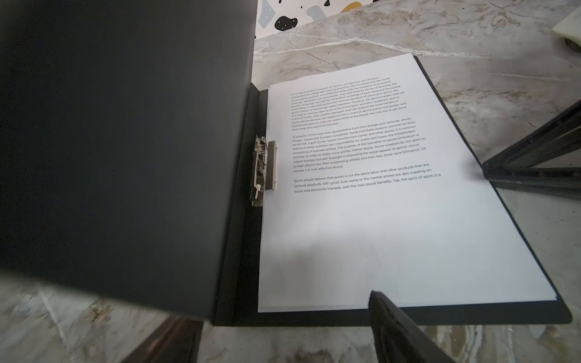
Relative to my fingertips, how far to the side is the folder at 247,251? Roughly is fine. Spell it out.
Answer: Left thirty-six millimetres.
how far till the fingertips are even with the folder at 247,251
Roughly is fine. Spell it out.
Answer: Ninety millimetres.
